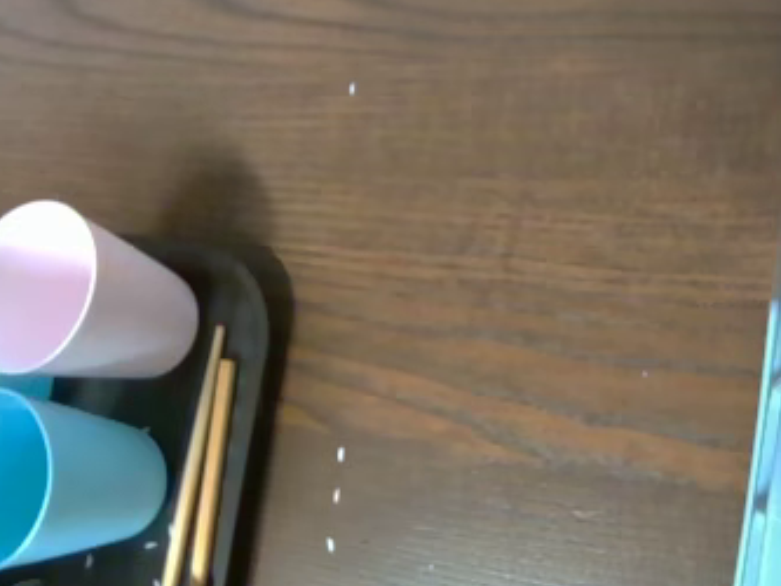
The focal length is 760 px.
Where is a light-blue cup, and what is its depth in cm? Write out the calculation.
Location: (78, 460)
Edge pixels: (20, 397), (57, 557)
Span in pixels = sqrt((57 - 20)^2 + (557 - 397)^2) = 164 px
True span ≈ 7.2 cm
Distance from the camera = focal length * true span / span in pixels = 760 * 7.2 / 164 = 33.4 cm
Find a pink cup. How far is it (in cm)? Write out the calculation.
Location: (92, 296)
Edge pixels: (80, 216), (80, 373)
Span in pixels = 373 - 216 = 157 px
True span ≈ 6.9 cm
Distance from the camera = focal length * true span / span in pixels = 760 * 6.9 / 157 = 33.4 cm
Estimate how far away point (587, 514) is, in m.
0.317
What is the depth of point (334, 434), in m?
0.362
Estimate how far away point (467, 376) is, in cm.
34.5
